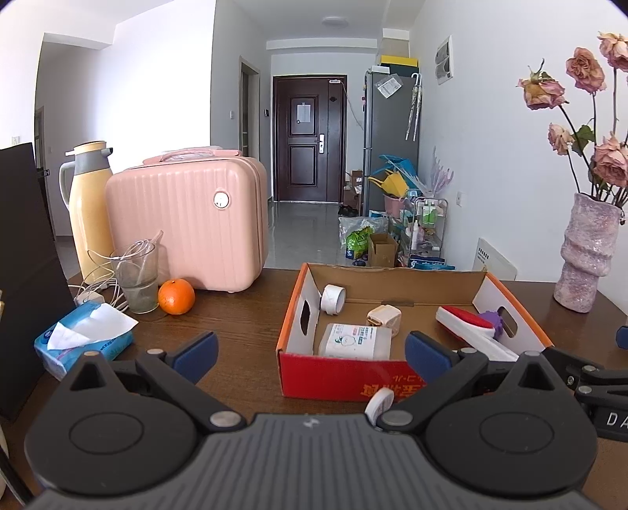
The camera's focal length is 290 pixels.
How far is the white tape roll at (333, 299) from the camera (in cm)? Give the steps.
Actual size ≈ 4.7 cm
Edge pixels: (330, 315), (336, 285)
Size in pixels = sqrt((336 - 330)^2 + (315 - 285)^2) = 31 px
Depth = focal length * actual size / size in pixels = 290 * 4.7 / 31 = 44.0 cm
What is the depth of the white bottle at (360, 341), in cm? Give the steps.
Actual size ≈ 8.3 cm
Edge pixels: (321, 339), (391, 344)
Size in pixels = sqrt((391 - 321)^2 + (344 - 339)^2) = 70 px
Depth = focal length * actual size / size in pixels = 290 * 8.3 / 70 = 34.4 cm
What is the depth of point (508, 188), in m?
1.101
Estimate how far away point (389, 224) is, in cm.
262.5
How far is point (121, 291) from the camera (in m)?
0.512
